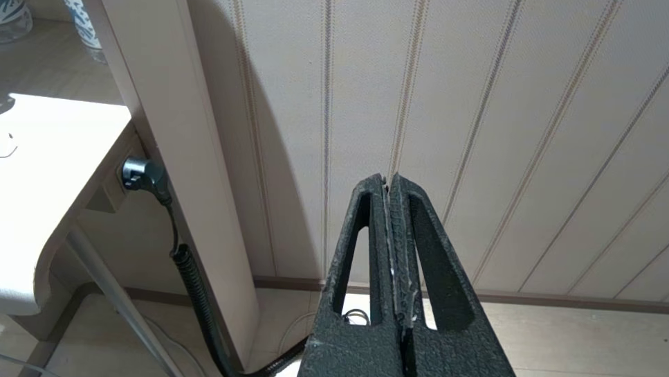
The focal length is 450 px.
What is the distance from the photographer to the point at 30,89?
509mm

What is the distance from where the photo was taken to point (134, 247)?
3.449 ft

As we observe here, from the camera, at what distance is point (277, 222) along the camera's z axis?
1032 millimetres

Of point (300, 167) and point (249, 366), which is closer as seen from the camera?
point (300, 167)

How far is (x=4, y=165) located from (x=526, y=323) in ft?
3.762

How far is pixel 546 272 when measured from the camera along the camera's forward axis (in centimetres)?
108.6

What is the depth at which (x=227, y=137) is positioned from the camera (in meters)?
0.862

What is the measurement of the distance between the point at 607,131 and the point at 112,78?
0.788 metres

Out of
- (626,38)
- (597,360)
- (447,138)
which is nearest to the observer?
(626,38)

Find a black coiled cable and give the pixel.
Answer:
[200, 301]

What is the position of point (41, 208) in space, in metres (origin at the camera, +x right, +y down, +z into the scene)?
(-0.251, 0.017, 0.388)

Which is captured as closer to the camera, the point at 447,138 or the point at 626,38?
the point at 626,38

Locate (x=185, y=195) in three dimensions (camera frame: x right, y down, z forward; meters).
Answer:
(-0.202, 0.010, 0.614)

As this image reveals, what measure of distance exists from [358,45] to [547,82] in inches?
12.52

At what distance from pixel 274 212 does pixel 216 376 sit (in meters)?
0.422

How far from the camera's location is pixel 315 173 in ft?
2.978

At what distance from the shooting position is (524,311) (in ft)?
3.825

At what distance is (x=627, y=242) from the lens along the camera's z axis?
98.0 centimetres
